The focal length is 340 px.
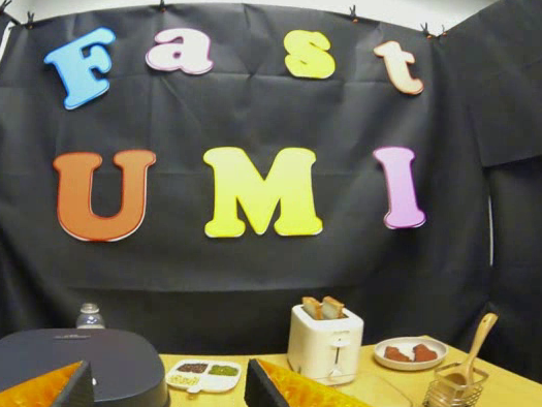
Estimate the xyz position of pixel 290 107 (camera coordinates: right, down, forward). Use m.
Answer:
(0.071, -0.325, 0.965)

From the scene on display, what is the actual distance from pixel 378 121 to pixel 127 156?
78.2 cm

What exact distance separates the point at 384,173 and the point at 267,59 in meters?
0.543

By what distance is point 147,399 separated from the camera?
0.238m

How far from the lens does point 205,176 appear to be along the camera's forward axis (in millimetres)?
874

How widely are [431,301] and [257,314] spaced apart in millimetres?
542

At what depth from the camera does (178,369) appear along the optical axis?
2.026 ft

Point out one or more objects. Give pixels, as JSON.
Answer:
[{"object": "chopstick holder", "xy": [455, 390]}]

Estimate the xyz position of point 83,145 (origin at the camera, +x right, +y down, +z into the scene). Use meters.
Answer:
(-0.522, -0.200, 0.814)

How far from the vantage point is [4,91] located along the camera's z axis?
76.4cm

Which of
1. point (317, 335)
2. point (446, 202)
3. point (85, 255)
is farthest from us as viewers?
point (446, 202)

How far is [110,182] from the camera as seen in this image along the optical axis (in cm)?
81.1

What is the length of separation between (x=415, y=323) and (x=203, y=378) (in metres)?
0.654

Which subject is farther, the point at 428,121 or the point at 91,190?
the point at 428,121

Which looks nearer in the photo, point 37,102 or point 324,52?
point 37,102

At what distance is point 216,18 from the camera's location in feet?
3.281

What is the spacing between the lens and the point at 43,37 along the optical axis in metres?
0.850

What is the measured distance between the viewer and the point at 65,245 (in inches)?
29.37
